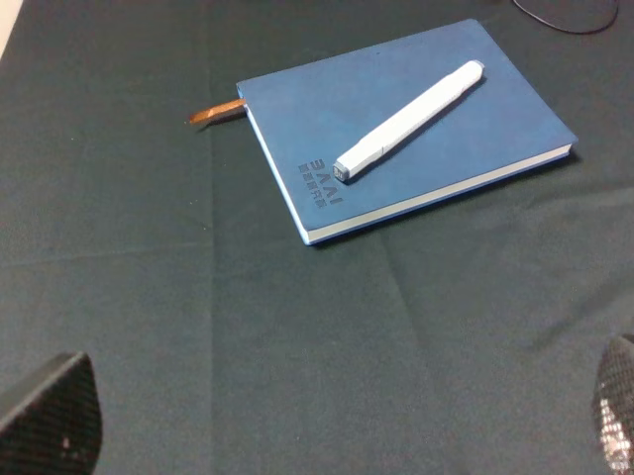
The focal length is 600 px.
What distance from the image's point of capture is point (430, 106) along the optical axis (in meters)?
0.432

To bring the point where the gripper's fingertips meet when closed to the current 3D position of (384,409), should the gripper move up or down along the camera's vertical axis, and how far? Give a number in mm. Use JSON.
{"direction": "down", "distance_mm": 65}

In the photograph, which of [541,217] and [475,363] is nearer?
[475,363]

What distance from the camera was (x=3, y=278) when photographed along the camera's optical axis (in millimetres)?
387

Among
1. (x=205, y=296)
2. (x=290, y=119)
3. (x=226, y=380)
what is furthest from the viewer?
(x=290, y=119)

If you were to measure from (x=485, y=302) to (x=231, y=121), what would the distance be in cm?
23.5

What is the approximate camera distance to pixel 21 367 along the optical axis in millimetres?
353

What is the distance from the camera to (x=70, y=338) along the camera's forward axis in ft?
1.193

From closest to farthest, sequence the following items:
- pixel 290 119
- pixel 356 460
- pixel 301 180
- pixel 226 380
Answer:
pixel 356 460
pixel 226 380
pixel 301 180
pixel 290 119

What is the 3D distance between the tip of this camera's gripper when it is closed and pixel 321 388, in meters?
0.228

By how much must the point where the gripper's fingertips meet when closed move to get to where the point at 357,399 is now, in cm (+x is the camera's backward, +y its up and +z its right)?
(-21.8, -6.0, 1.6)

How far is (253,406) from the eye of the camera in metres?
0.339

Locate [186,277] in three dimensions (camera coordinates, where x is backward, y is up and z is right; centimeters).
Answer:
(-38.7, -2.4, -8.7)

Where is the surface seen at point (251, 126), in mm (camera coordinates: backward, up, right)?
(-464, 88, -55)

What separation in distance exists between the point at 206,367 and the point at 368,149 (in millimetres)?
177

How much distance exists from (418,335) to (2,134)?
1.128 feet

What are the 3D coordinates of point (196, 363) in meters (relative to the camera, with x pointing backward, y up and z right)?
(-0.354, -0.072, -0.074)

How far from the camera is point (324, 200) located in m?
0.398

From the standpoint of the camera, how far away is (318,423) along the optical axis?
1.097ft

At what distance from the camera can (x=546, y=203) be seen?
421 mm

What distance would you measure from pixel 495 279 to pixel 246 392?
0.172 meters

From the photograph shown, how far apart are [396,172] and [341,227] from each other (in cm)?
5.6

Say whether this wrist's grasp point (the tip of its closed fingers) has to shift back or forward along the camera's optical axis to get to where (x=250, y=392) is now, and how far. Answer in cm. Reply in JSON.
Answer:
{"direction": "forward", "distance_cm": 22.0}

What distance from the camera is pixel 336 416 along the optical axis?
1.104ft

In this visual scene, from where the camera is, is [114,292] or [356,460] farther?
[114,292]

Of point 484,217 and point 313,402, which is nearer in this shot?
point 313,402

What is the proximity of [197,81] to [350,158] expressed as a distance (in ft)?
0.553
